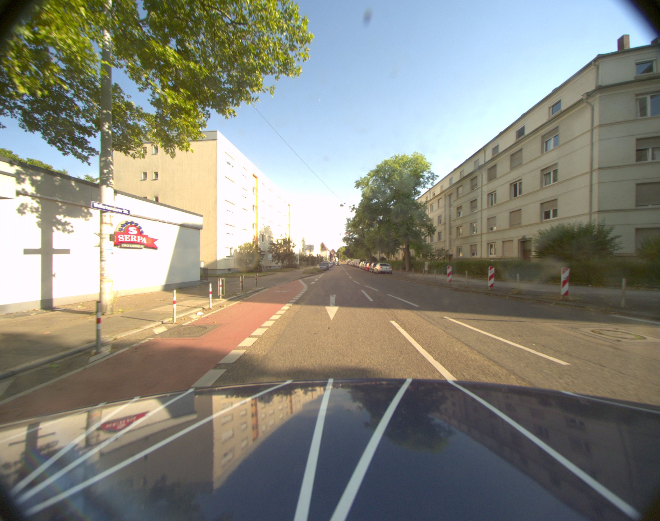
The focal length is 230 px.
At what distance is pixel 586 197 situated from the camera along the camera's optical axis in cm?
1703

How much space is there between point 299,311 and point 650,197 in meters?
24.3

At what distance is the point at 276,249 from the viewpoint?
3724 centimetres

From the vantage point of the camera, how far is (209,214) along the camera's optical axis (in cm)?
2514

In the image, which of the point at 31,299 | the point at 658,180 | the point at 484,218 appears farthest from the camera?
the point at 484,218

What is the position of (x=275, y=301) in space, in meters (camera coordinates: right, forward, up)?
(-2.52, 10.47, -1.71)

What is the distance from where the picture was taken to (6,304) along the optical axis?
6566 mm

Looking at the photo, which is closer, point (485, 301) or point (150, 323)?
point (150, 323)

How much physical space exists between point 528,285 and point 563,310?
7.81 metres

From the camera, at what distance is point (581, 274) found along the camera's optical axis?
41.5 ft

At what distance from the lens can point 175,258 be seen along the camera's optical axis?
12546 mm

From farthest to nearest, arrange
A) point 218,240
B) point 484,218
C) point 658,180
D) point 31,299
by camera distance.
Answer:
point 484,218 → point 218,240 → point 658,180 → point 31,299

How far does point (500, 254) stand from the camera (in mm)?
26098

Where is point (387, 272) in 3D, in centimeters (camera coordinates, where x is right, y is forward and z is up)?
(683, 2808, -109)

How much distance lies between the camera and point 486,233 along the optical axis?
28.4 metres

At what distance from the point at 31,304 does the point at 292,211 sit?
1975 inches

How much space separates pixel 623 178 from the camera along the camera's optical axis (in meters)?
15.8

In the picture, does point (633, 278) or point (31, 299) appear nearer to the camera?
point (31, 299)

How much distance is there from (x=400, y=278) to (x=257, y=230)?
78.5ft

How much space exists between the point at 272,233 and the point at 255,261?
13.9 m

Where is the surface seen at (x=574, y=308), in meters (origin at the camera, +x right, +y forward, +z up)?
(8.01, 7.62, -1.49)

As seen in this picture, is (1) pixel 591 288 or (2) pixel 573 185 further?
(2) pixel 573 185

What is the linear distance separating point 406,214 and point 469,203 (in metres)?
9.41
